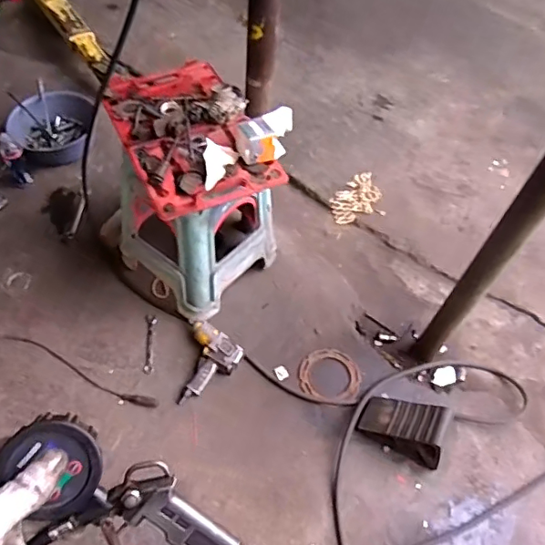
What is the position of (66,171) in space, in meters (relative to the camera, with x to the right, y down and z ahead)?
(-0.828, -0.404, 2.065)

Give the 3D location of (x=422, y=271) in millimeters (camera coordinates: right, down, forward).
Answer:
(583, -5, 2002)

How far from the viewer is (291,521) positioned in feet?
4.577

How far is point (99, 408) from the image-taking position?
1.534 meters

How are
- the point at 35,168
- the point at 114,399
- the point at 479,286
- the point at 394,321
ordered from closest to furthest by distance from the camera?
the point at 479,286 < the point at 114,399 < the point at 394,321 < the point at 35,168

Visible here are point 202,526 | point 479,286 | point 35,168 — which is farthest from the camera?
point 35,168

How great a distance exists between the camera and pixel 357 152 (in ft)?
7.486

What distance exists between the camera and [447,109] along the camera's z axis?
257.3 cm

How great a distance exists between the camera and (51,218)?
1.988 m

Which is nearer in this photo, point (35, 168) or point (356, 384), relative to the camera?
point (356, 384)

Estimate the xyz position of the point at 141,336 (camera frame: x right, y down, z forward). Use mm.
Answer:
(-427, 210, 1682)

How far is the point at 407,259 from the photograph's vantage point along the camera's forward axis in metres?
2.031

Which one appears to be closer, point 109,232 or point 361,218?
point 109,232

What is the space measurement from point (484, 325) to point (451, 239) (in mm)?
408

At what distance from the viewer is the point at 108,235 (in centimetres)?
184.8

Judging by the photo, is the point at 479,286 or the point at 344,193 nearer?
the point at 479,286

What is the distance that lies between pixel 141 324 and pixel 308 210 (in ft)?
2.702

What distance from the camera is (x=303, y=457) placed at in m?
1.492

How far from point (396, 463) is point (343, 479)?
6.94 inches

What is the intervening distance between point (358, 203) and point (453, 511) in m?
1.184

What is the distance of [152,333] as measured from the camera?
1692 millimetres

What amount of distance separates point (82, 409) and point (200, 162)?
0.828 m

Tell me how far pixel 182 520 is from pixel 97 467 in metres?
0.088
